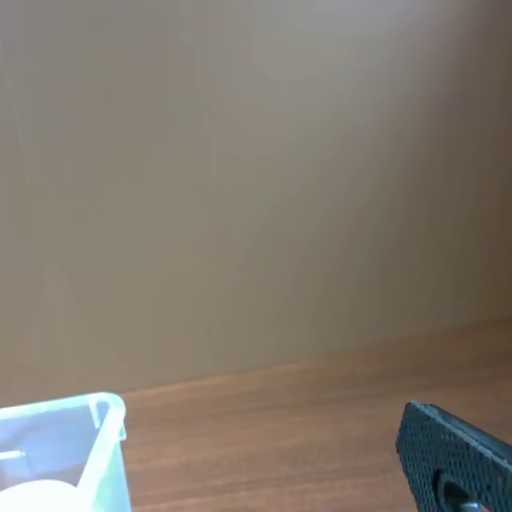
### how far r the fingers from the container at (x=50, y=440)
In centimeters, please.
33.9 centimeters

